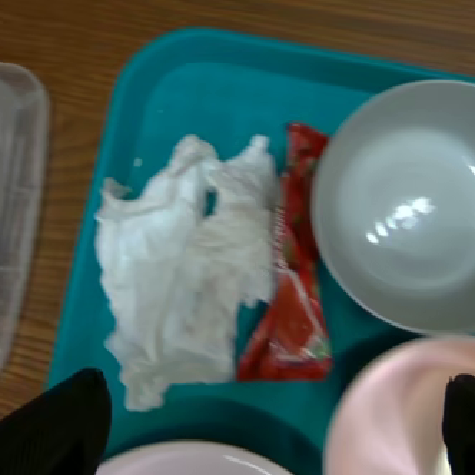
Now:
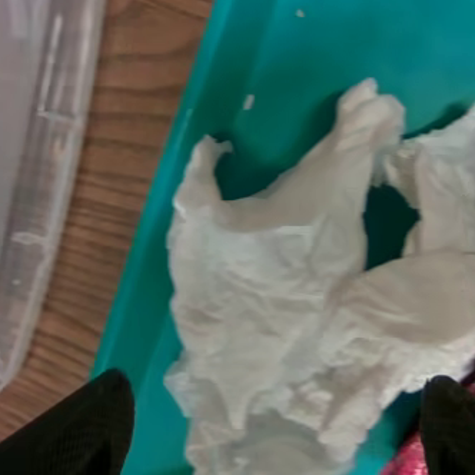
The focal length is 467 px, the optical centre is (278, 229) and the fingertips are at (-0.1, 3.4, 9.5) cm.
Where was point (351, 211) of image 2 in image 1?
[191, 202]
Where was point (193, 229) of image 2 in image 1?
[109, 232]
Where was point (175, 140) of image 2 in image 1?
[94, 192]
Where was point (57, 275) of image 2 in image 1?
[29, 293]
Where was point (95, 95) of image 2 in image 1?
[47, 174]
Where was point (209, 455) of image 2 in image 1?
[136, 379]
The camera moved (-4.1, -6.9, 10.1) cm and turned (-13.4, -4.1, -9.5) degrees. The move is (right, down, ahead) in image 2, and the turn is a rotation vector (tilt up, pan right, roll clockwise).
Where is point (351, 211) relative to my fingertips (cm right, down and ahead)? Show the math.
Same point in image 1: (191, 202)
Lens distortion: small
Without the rotation = (191, 202) rotated by (13.4, 4.1, 9.5) degrees = (237, 78)
Disparity in y = 78 - 211 = -133 px
Pixels from centre = 78 - 229 = -151 px
Depth = (focal length * move down - pixels from centre * move ahead) / disparity = (467 * (-6.9) - (-151) * 10.1) / (-133) = (-3222.3 - (-1525.1)) / (-133) = -1697.2 / (-133) = 12.8 cm
Right of the camera = (x - centre x) * depth / focal length = (351 - 278) * 12.8 / 467 = 2.0 cm
Down from the camera = (y - centre y) * depth / focal length = (211 - 229) * 12.8 / 467 = -0.5 cm
From the fingertips = (right, down, depth) - fingertips = (2.0, -0.5, 12.8) - (-0.1, 3.4, 9.5) = (2.1, -3.9, 3.3) cm
Between the fingers? no
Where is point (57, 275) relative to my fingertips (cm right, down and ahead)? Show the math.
Same point in image 1: (29, 293)
Lens distortion: small
Without the rotation = (29, 293) rotated by (13.4, 4.1, 9.5) degrees = (71, 145)
Disparity in y = 145 - 275 = -130 px
Pixels from centre = 145 - 229 = -84 px
Depth = (focal length * move down - pixels from centre * move ahead) / disparity = (467 * (-6.9) - (-84) * 10.1) / (-130) = (-3222.3 - (-848.4)) / (-130) = -2373.9 / (-130) = 18.3 cm
Right of the camera = (x - centre x) * depth / focal length = (57 - 278) * 18.3 / 467 = -8.7 cm
Down from the camera = (y - centre y) * depth / focal length = (275 - 229) * 18.3 / 467 = 1.8 cm
From the fingertips = (right, down, depth) - fingertips = (-8.7, 1.8, 18.3) - (-0.1, 3.4, 9.5) = (-8.6, -1.6, 8.8) cm
Between the fingers? no
